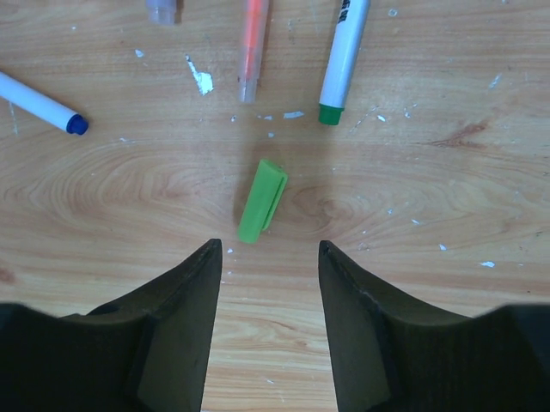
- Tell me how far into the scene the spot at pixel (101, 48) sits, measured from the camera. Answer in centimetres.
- Approximately 14 centimetres.
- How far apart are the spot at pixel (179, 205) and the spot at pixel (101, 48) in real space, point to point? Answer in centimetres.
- Roughly 8 centimetres.
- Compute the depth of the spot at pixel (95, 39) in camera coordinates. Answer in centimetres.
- It's 14 centimetres away.
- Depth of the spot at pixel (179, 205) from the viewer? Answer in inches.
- I'd estimate 7 inches.
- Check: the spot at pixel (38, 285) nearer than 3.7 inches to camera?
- no
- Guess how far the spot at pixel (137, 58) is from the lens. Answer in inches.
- That's 6 inches.
